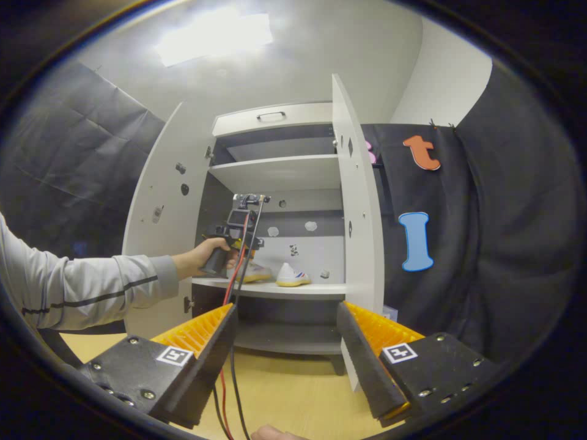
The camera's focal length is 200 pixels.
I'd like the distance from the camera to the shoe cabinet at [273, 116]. 68.0 cm
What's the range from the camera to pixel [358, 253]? 33.9 cm
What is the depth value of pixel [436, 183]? 84.8 cm
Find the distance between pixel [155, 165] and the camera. 39.0 cm
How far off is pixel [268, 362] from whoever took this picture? 46.5 cm
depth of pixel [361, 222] 32.5 cm
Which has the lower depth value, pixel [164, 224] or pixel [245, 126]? Pixel [164, 224]
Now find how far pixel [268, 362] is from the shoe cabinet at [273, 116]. 101.4 cm
